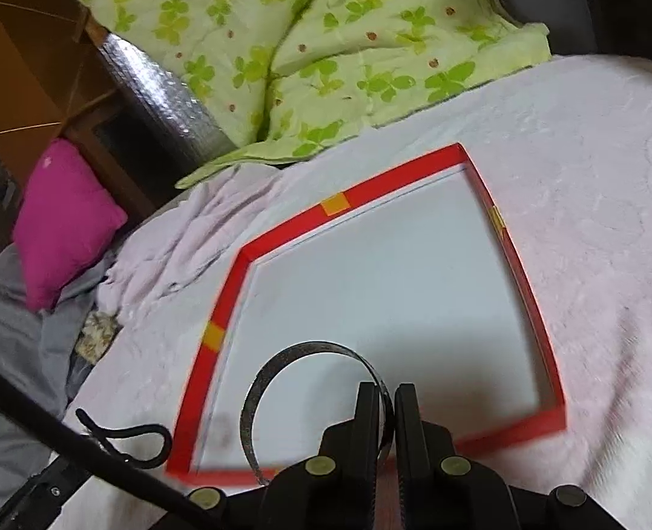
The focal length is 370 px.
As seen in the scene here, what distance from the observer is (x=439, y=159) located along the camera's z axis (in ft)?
1.075

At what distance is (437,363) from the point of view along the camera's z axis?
201mm

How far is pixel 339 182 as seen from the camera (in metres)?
0.480

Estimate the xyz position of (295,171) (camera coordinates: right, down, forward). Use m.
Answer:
(-0.055, -0.159, 0.618)

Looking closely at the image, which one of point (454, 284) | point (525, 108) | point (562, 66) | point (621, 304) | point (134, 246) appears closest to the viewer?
point (621, 304)

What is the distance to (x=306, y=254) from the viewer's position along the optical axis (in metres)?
0.372

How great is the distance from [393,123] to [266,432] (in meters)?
0.480

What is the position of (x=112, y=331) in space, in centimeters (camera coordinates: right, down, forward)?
(-45.1, 12.5, 67.8)

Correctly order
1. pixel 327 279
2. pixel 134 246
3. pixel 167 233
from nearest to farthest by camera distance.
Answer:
pixel 327 279 → pixel 167 233 → pixel 134 246

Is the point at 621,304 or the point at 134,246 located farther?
the point at 134,246

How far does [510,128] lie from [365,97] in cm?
36.9

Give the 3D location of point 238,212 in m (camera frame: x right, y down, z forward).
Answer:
(-0.146, -0.087, 0.600)

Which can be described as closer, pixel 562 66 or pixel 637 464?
pixel 637 464

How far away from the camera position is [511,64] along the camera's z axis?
46.6 cm

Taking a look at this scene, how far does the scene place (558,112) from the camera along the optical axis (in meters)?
0.326

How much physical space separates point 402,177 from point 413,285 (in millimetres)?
134

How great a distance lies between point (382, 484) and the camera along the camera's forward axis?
0.170 metres

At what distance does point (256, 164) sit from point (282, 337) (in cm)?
46.7

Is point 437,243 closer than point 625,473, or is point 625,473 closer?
point 625,473

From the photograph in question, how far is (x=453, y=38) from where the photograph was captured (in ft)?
1.953

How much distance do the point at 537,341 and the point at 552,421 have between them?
0.056m

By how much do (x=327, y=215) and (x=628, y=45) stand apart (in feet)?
2.951

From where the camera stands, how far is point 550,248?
0.710ft
